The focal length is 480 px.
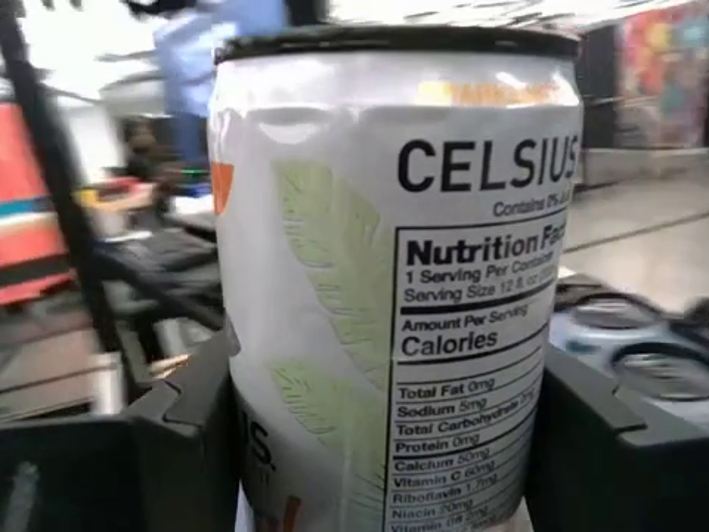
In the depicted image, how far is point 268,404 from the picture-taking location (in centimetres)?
7.3

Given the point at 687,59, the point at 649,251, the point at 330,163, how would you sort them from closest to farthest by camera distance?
the point at 330,163 < the point at 649,251 < the point at 687,59

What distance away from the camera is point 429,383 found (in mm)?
69

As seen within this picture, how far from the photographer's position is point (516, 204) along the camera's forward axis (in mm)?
64

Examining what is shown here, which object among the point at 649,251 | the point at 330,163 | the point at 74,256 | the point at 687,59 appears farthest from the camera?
the point at 687,59

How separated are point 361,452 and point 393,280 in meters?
0.03

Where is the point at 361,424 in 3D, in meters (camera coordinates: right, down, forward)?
(0.001, 0.023, 0.070)

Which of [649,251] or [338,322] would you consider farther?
[649,251]

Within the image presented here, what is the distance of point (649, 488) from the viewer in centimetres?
6.8

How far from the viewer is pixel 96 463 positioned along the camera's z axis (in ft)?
0.16

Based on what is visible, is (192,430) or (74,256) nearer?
(192,430)

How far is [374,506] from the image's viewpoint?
0.242ft

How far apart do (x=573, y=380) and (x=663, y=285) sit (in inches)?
127.00

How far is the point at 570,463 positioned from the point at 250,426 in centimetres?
5.6

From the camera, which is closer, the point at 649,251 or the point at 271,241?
the point at 271,241

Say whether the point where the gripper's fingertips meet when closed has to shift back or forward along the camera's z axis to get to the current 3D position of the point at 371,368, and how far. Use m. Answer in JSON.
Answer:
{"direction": "back", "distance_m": 0.042}

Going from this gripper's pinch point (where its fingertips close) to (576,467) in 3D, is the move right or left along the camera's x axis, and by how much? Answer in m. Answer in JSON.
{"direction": "right", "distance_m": 0.032}

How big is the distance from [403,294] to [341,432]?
0.076 ft

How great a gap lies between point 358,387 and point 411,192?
0.094 ft

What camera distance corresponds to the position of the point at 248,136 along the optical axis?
64 mm

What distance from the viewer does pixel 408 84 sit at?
5.7 centimetres

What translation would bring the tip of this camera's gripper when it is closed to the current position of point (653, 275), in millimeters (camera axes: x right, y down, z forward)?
(1802, 39, 2844)

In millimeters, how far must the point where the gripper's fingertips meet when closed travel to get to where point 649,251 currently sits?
3773

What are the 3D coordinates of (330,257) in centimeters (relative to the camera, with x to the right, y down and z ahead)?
(-0.3, -0.1, 6.4)

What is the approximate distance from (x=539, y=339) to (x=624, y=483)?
0.02 meters

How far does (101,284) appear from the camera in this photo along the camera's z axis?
57.1 cm

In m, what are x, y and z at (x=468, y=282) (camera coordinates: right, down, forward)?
(0.015, 0.002, 0.065)
